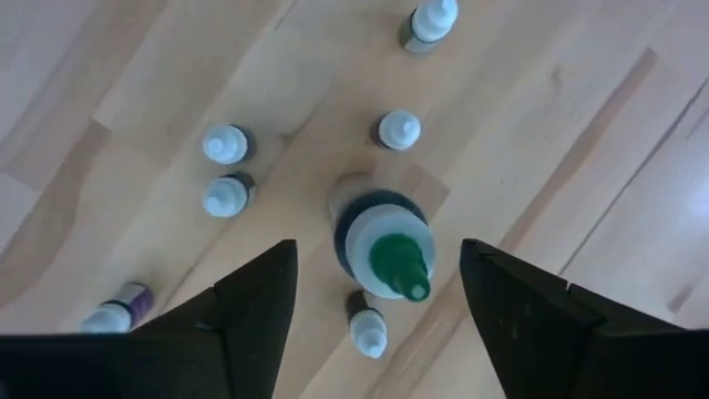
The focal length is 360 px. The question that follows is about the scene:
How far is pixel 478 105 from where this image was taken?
0.201m

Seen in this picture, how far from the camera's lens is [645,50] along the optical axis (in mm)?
207

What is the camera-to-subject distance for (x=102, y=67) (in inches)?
6.88

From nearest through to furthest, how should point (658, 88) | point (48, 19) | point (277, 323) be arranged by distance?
1. point (277, 323)
2. point (48, 19)
3. point (658, 88)

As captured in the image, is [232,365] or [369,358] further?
[369,358]

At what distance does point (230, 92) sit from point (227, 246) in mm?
82

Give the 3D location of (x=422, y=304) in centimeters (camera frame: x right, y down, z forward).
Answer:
(4.2, 6.3, 21.4)

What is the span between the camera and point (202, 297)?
6.9cm

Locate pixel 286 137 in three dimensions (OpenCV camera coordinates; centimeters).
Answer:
(-3.5, -3.2, 19.2)

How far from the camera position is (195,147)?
0.187 metres

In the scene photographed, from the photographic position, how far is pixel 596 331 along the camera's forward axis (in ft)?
0.195

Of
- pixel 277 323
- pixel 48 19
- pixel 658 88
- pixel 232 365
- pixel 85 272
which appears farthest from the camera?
pixel 658 88

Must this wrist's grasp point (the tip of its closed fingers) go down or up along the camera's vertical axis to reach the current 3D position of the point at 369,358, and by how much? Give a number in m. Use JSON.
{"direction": "down", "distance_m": 0.077}

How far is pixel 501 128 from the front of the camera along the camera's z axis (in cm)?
20.4

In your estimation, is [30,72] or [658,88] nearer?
[30,72]

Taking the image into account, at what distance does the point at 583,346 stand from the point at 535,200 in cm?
16.7

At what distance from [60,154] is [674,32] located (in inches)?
13.49

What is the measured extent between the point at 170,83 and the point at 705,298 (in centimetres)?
35.1

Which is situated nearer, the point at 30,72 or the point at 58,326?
the point at 30,72

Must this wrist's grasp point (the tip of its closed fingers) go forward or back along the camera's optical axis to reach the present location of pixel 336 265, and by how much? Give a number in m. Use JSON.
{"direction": "forward", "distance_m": 0.096}

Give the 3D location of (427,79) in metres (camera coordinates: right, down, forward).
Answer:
(0.041, -0.065, 0.196)

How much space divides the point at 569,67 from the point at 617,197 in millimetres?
85

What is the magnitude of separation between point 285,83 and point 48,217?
0.140m

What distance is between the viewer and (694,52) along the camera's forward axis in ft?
0.691

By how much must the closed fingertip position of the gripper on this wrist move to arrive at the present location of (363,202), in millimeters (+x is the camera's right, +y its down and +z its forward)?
(-6, -17, 13)

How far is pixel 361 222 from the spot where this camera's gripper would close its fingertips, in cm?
1.4

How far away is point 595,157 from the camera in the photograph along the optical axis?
0.699 feet
